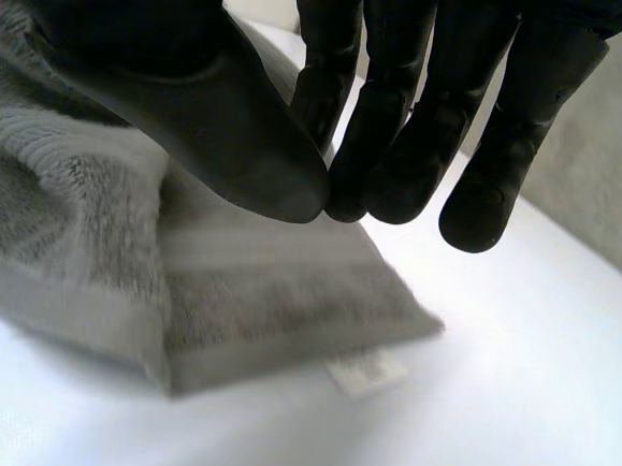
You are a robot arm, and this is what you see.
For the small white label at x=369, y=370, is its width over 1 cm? yes
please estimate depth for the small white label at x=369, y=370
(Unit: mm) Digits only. 228
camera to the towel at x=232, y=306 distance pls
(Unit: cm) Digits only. 22.3
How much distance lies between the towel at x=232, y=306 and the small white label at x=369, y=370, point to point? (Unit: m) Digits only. 0.080
